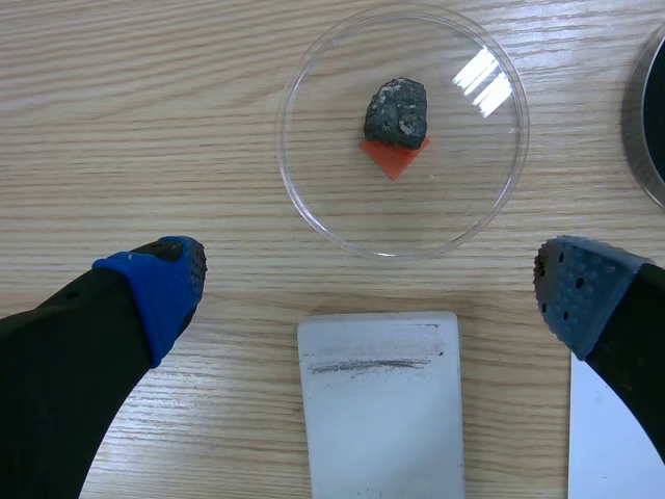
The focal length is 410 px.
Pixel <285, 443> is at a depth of 18.1 centimeters.
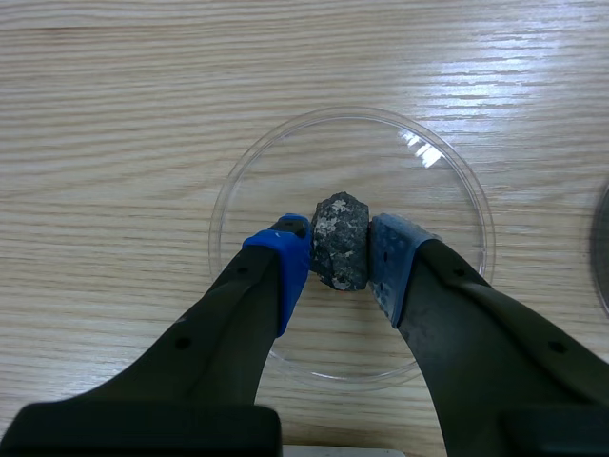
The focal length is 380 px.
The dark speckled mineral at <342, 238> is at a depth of 13.3 centimeters.
